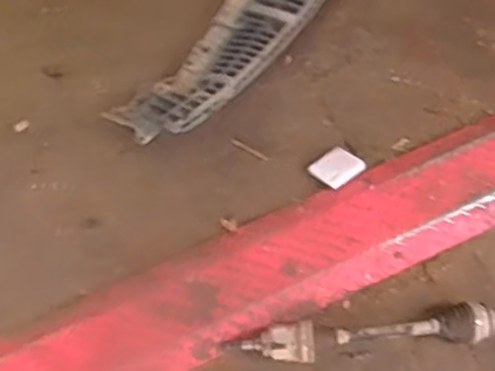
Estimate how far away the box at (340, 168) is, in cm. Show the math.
Endpoints: (317, 181), (355, 154)
True size ≈ 11.0 cm
Size in pixels = √((355 − 317)² + (181 − 154)²) = 47 px
Focal length ≈ 670 px
Depth = focal length × true size / size in pixels = 670 × 11.0 / 47 = 156.8 cm
